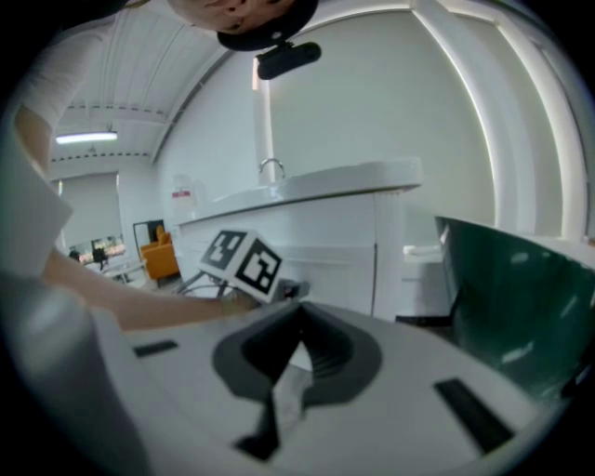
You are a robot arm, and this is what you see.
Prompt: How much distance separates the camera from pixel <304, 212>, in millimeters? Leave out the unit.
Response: 286

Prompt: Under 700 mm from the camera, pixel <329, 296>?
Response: yes

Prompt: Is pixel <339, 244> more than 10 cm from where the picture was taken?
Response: yes

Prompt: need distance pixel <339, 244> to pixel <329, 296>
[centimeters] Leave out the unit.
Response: 12.5

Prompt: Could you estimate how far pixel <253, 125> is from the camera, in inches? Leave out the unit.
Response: 34.0

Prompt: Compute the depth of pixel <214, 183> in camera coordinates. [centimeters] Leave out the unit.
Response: 120.5

